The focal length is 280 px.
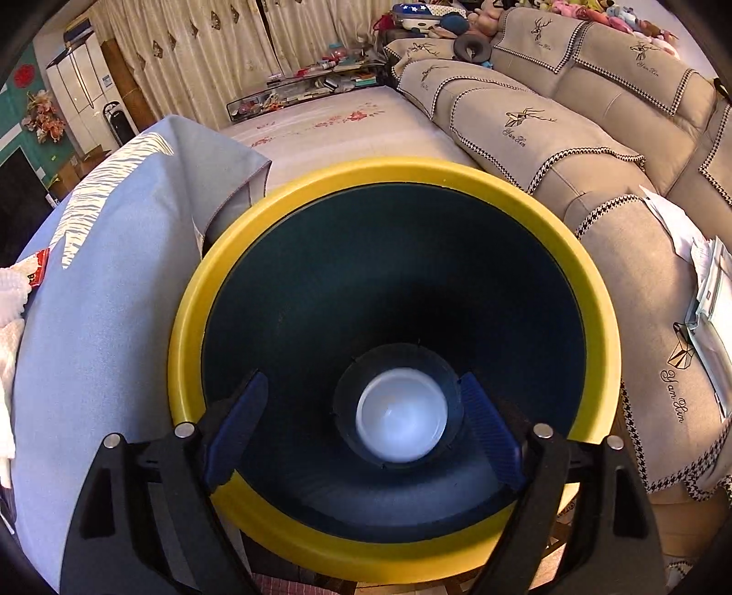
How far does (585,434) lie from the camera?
7.7cm

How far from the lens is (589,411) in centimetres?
8.4

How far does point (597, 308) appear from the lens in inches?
4.07

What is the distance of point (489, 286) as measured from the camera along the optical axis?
19.2 cm

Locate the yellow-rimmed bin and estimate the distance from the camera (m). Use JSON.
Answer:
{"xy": [192, 321], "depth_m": 0.135}

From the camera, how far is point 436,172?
172mm

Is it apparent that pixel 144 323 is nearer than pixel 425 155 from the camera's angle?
Yes

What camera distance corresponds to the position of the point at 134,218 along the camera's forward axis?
13.3 centimetres

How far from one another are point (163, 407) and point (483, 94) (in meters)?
1.19

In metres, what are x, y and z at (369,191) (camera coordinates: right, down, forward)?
(0.005, -0.076, 0.188)

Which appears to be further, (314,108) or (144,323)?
(314,108)

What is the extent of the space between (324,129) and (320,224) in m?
1.44

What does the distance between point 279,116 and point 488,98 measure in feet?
4.88

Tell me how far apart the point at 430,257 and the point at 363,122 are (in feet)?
4.71

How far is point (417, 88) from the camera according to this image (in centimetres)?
117.5

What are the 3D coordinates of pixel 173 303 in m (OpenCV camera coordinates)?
(-0.108, 0.002, 0.133)

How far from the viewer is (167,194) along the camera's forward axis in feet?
0.51

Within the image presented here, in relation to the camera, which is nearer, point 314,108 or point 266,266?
point 266,266
